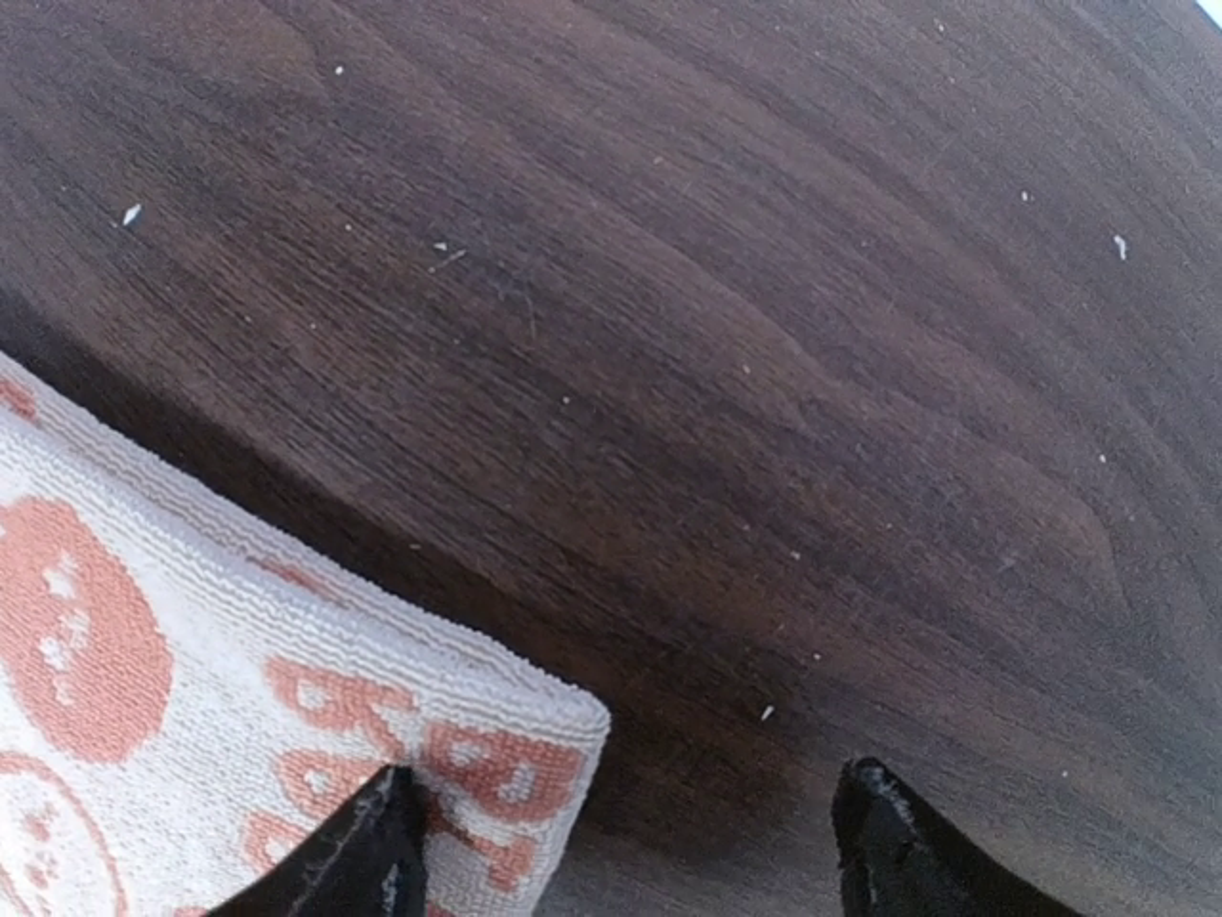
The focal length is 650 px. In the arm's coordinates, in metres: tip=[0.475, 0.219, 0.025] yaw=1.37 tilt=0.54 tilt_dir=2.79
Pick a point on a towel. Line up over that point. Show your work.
Towel: at (205, 682)
Going straight down, the gripper lands at: (625, 778)
Offset right in the picture ≈ -0.070 m
Offset up in the picture ≈ 0.017 m
Picture right, in the arm's axes = (cos(yaw), sin(yaw)) = (cos(1.37), sin(1.37)) = (0.199, 0.980)
Picture up, in the arm's axes = (-sin(yaw), cos(yaw)) = (-0.980, 0.199)
Move = offset right × picture right + offset up × picture up = -0.070 × (0.199, 0.980) + 0.017 × (-0.980, 0.199) = (-0.031, -0.065) m
Target = tip + move = (0.475, 0.219) + (-0.031, -0.065) = (0.444, 0.154) m
Length of the move = √((-0.031)² + (-0.065)²) = 0.072 m
Lined up already (within 0.02 m)? 0.072 ≥ 0.02, so no
